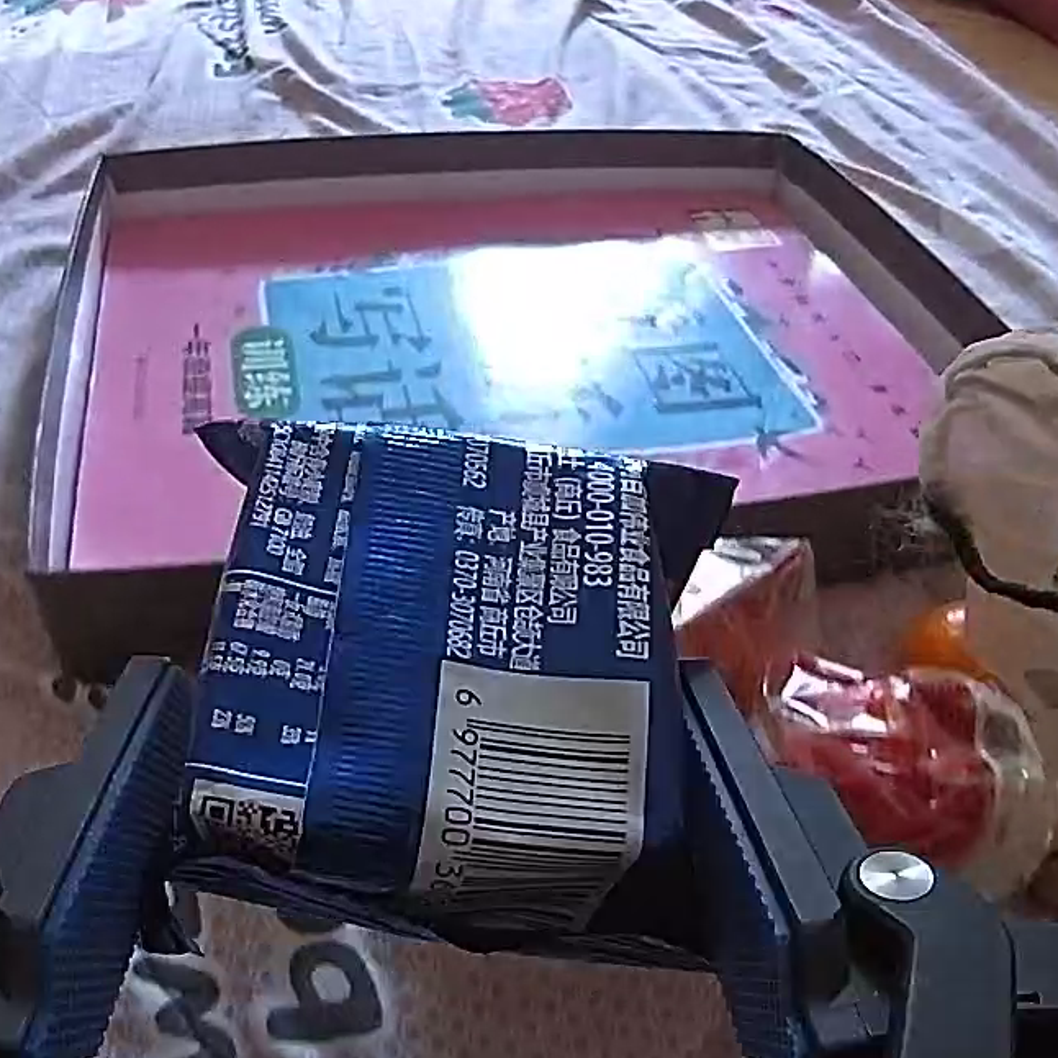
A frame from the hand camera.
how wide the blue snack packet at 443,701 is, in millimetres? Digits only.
48

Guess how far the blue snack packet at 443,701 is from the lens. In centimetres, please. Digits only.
9.7

